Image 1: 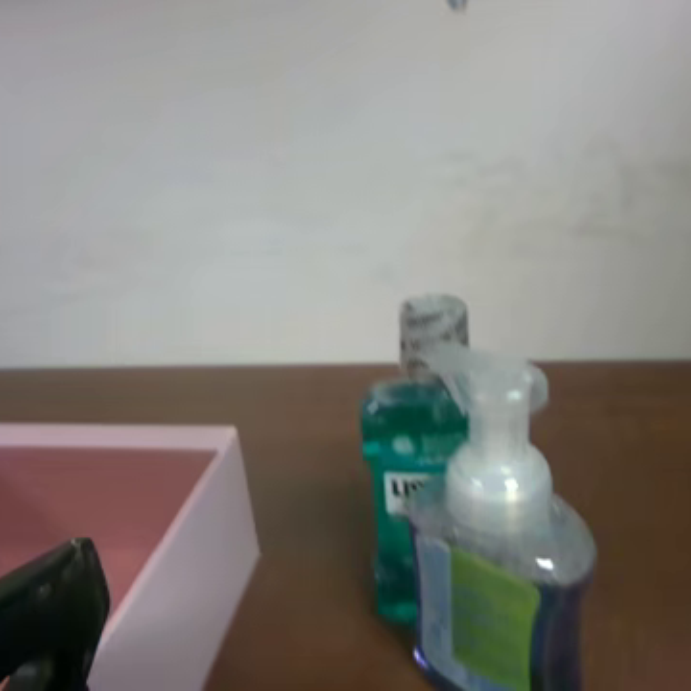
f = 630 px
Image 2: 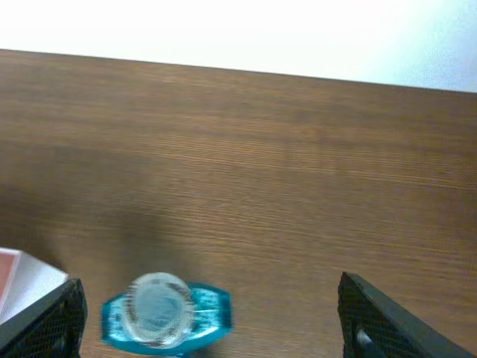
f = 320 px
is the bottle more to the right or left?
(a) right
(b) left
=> b
